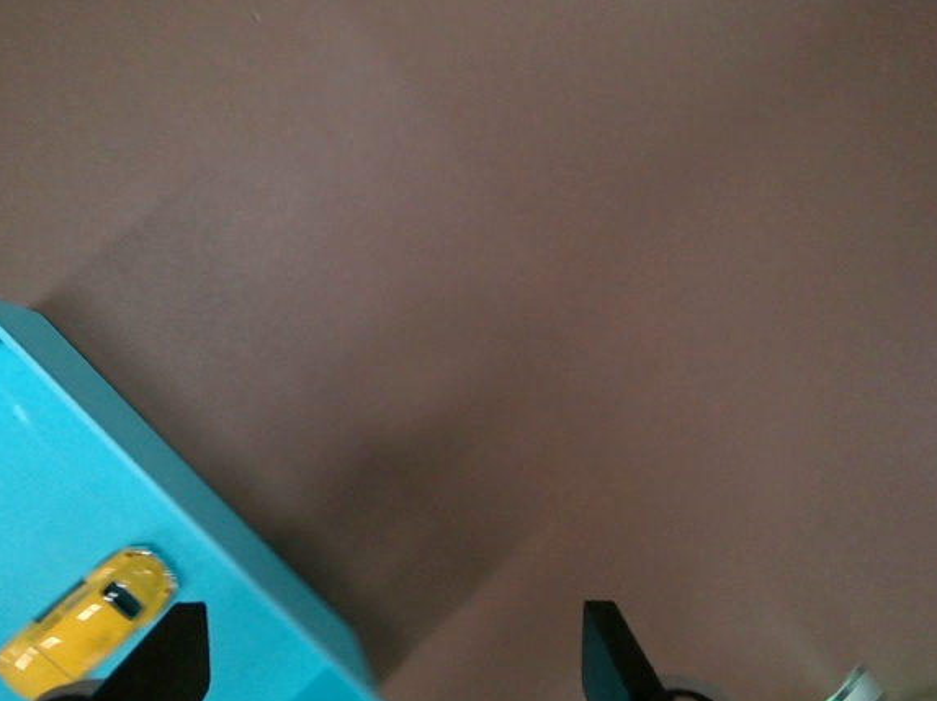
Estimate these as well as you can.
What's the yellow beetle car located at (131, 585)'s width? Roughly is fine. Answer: Best guess: 0.04 meters.
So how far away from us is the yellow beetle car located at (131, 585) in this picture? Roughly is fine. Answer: 0.38 meters, roughly.
